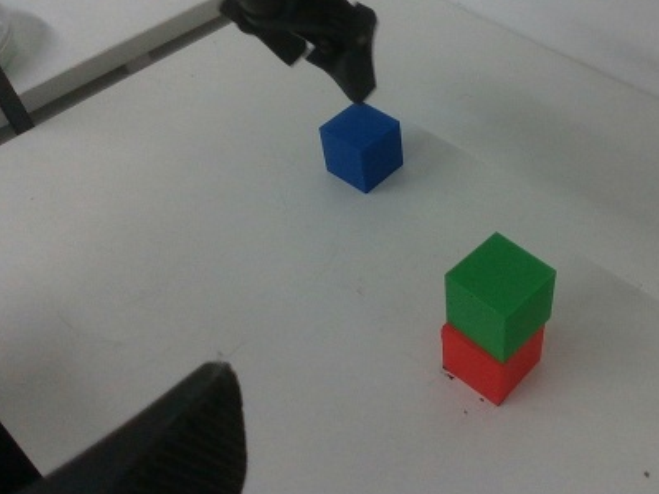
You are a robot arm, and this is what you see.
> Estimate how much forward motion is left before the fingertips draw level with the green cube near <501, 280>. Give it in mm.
314
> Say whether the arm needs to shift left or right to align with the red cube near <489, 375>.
right
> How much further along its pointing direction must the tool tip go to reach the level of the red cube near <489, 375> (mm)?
333
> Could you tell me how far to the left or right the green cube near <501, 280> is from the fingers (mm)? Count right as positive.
+36
